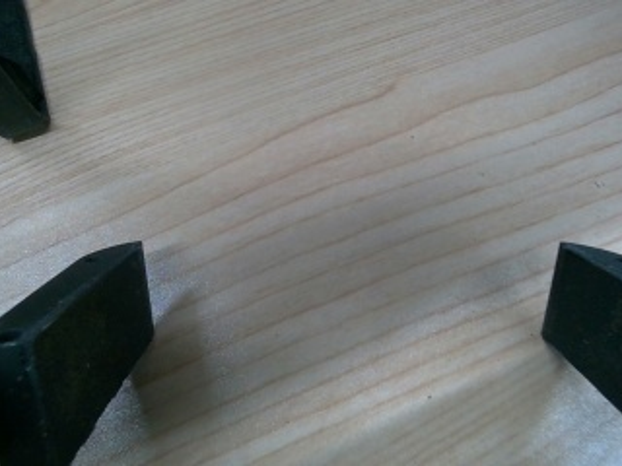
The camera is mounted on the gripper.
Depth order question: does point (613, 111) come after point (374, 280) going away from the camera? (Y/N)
Y
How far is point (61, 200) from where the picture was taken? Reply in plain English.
The camera is 0.137 m from point (61, 200).
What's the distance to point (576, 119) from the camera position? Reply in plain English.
It's 0.153 m away.
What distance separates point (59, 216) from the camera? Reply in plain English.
0.134 m from the camera.
